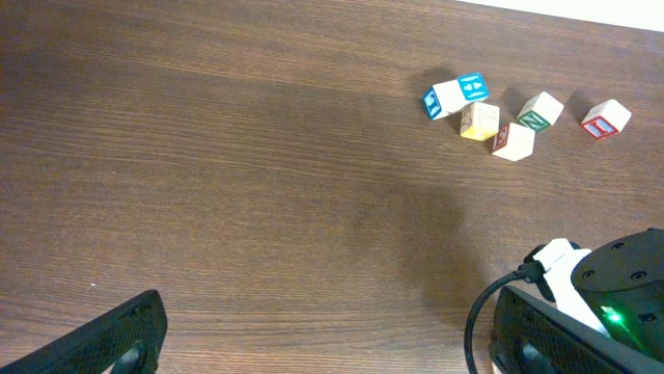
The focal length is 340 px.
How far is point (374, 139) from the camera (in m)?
0.380
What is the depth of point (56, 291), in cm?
30.4
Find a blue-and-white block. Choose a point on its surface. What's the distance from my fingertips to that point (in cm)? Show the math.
Where the fingertips would meet: at (329, 307), depth ≈ 9.5 cm
Blue-and-white block: at (450, 95), depth ≈ 37.2 cm
Ahead = object depth - fingertip depth = 37.2 - 9.5 = 27.7 cm
Right of the fingertips ≈ 13.1 cm
Down from the fingertips ≈ -13.6 cm
Distance = √(ahead² + right² + down²) = √(27.7² + 13.1² + (-13.6)²) = 33.5 cm
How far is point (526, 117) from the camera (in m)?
0.398
